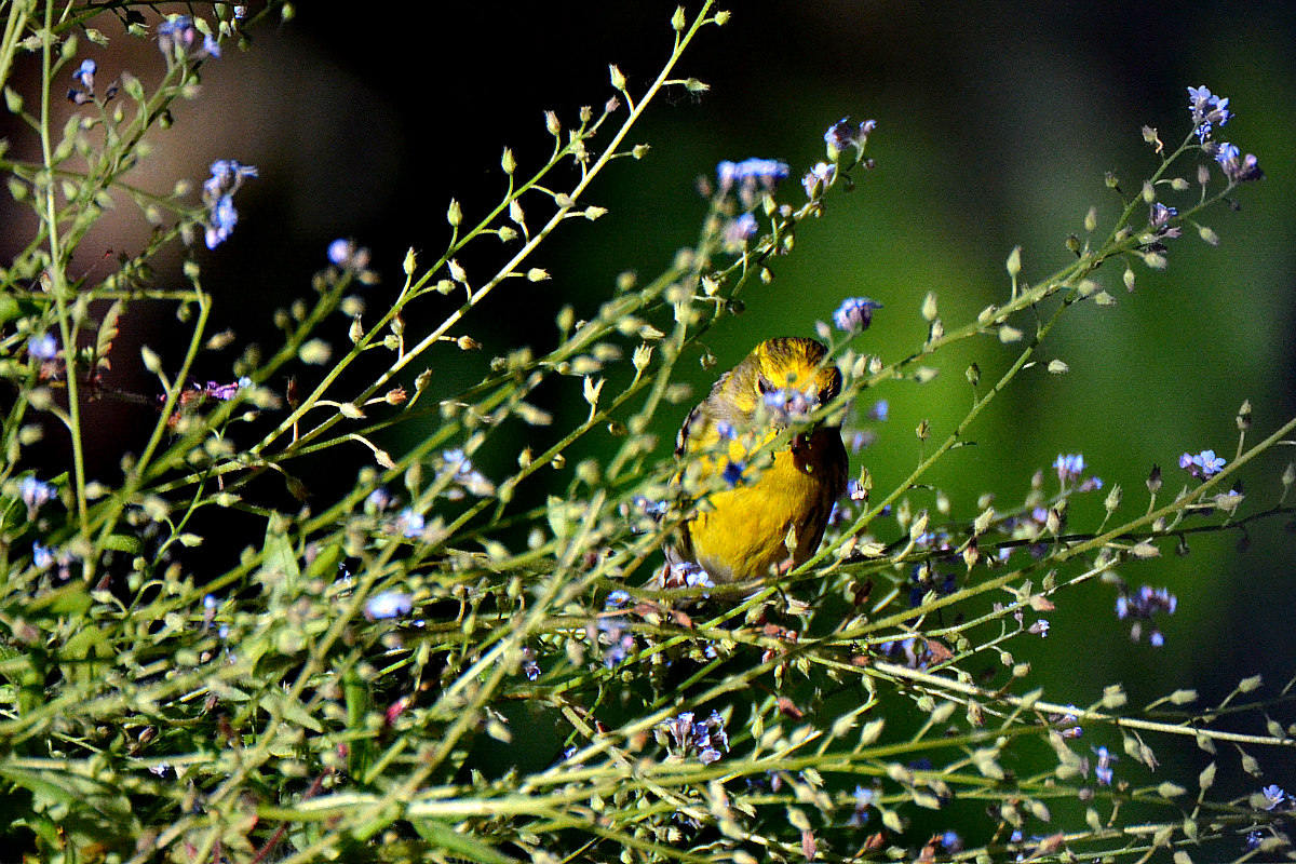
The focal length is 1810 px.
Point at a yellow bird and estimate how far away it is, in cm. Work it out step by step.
Pixel: (763, 489)
Opposite edges: (731, 580), (796, 337)
Size in pixels = √((796 − 731)² + (580 − 337)²) = 252 px
Physical size ≈ 7.0 cm
Distance from the camera = focal length × physical size / size in pixels = 1810 × 7.0 / 252 = 50.3 cm
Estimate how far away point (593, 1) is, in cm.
66.9
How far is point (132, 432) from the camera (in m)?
0.511
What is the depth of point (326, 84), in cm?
61.4
